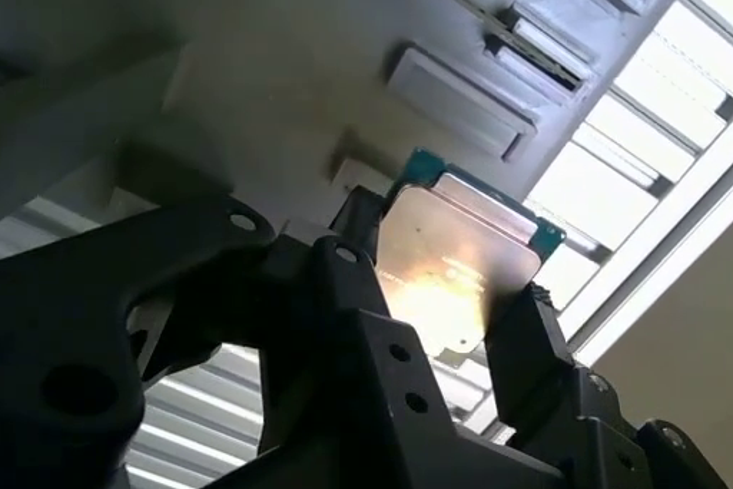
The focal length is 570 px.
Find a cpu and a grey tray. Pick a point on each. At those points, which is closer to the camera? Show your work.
Cpu: pixel (458, 248), depth ≈ 14.1 cm
Grey tray: pixel (256, 26), depth ≈ 20.4 cm
Comparison: 14.1 < 20.4
Closer: cpu
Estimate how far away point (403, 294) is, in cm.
14.6
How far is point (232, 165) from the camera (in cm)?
23.1
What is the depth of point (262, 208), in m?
0.24
